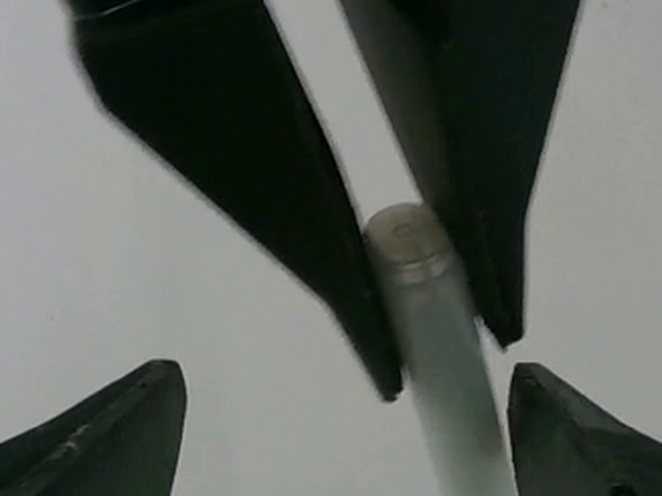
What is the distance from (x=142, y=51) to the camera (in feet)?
0.282

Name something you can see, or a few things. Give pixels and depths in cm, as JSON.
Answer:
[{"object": "marker", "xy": [454, 462], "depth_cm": 13.8}]

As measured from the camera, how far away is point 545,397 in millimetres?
121

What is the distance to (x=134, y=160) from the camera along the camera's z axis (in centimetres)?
62.0

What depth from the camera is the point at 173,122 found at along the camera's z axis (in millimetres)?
92

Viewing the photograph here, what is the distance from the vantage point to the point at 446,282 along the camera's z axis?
0.120 meters

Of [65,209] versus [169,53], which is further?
[65,209]

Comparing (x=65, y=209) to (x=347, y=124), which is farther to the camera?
(x=65, y=209)

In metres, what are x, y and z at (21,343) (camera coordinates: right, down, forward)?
(-0.262, 0.081, 0.680)

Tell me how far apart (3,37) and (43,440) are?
0.630 meters

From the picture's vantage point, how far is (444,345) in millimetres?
125

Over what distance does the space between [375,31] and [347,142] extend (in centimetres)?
45.6

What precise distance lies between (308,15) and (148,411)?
483mm

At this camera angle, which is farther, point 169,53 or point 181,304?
point 181,304

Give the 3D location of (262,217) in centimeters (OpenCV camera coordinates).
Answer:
(-0.9, -0.4, 10.3)

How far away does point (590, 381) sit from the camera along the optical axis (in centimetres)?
52.3

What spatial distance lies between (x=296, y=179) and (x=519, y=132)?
3.1cm

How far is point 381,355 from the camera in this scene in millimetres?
126
